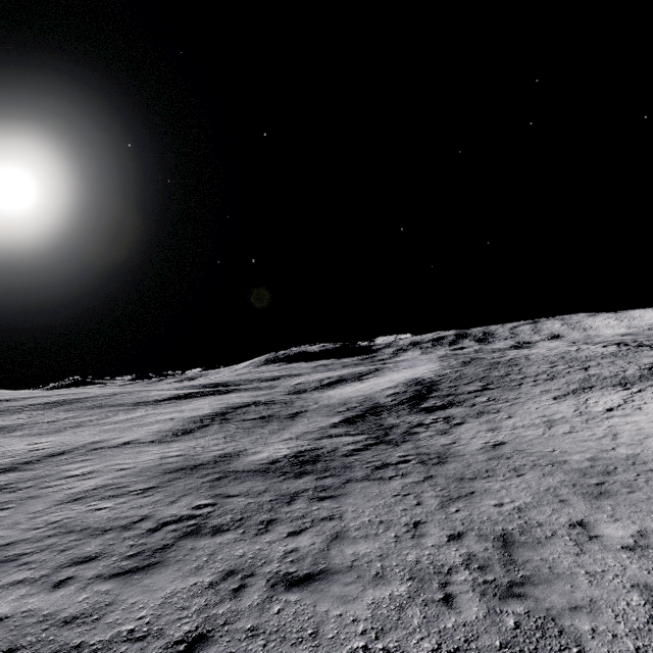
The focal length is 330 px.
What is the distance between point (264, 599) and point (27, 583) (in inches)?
220

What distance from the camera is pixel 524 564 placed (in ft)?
23.0

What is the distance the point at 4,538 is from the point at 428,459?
14.7m

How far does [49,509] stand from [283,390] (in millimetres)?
37205

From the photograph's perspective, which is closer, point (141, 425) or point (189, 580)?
point (189, 580)

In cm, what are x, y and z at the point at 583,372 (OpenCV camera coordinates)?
(2284, 413, 2906)

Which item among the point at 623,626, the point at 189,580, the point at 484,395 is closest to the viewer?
the point at 623,626

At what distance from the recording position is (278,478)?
1312 cm

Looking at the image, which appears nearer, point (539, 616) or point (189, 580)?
point (539, 616)

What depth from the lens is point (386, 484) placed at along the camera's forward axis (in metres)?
11.9

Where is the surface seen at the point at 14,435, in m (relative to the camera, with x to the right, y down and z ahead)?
(-27.73, 9.67, 29.05)

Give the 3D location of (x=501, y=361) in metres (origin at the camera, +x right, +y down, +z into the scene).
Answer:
(22.69, 4.57, 42.34)

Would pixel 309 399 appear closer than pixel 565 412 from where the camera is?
No

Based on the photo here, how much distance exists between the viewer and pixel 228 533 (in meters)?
8.98

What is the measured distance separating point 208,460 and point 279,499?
6625 mm

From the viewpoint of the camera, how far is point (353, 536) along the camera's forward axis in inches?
335

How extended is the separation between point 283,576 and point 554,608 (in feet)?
16.9

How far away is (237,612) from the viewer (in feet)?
20.0

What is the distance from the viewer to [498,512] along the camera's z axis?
30.6 feet

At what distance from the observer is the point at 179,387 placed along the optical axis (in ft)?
255

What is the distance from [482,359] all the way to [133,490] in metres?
46.2

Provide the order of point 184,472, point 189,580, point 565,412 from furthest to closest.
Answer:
point 565,412
point 184,472
point 189,580

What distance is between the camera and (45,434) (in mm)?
27984
